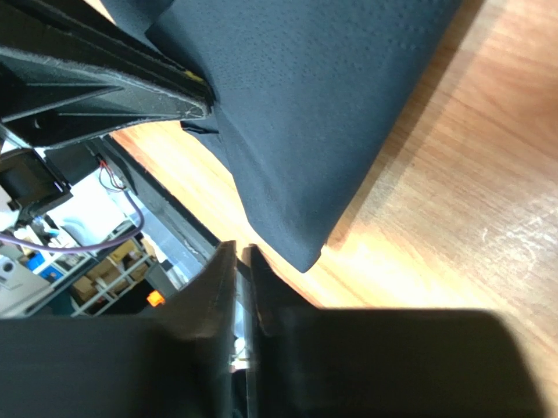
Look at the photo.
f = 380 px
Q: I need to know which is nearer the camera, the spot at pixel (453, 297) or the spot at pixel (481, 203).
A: spot at pixel (481, 203)
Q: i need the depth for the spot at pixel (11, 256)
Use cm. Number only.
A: 93.4
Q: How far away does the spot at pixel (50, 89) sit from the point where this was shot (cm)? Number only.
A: 13.5
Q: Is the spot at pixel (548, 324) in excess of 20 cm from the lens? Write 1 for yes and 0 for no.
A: 0
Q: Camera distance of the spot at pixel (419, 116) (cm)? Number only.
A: 9.2
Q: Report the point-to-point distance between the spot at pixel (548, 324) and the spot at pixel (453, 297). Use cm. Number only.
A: 2.8
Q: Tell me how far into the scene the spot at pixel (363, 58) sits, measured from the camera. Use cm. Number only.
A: 8.8
